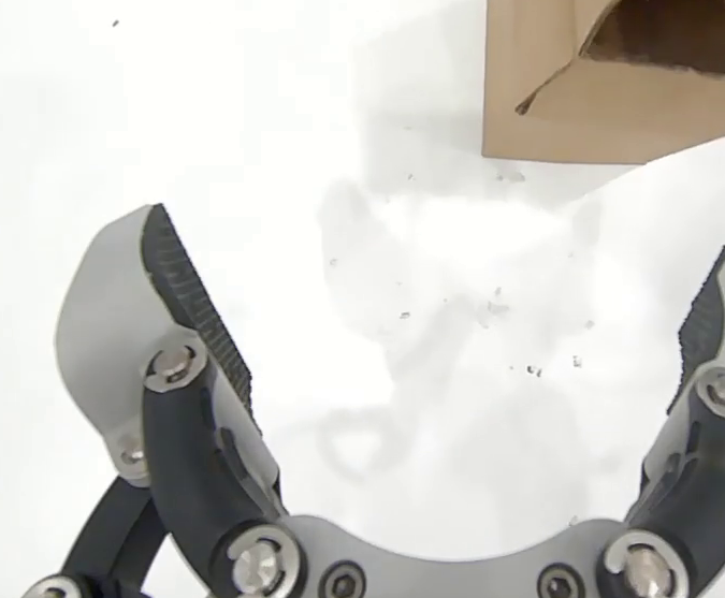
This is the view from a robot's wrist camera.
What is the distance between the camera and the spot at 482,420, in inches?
9.6 inches
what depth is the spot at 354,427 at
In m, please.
0.251 meters
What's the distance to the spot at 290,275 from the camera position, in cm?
24.6 centimeters
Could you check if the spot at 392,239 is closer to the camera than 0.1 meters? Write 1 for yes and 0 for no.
0
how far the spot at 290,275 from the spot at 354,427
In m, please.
0.076 meters
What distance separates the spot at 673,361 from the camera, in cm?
22.9 centimeters
